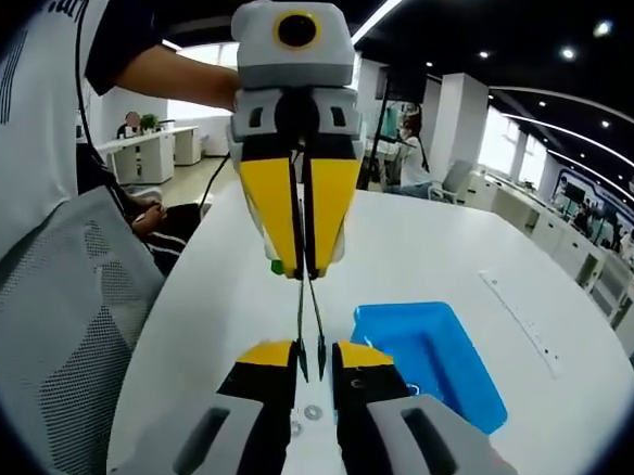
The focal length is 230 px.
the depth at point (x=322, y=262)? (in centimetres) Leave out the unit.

8.1

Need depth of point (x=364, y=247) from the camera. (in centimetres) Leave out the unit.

42.7

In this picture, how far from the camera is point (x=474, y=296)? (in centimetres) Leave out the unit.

32.9

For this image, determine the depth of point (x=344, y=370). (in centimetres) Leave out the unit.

8.0

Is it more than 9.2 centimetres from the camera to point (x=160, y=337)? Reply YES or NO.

YES

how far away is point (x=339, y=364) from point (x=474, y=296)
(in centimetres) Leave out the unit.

36.9

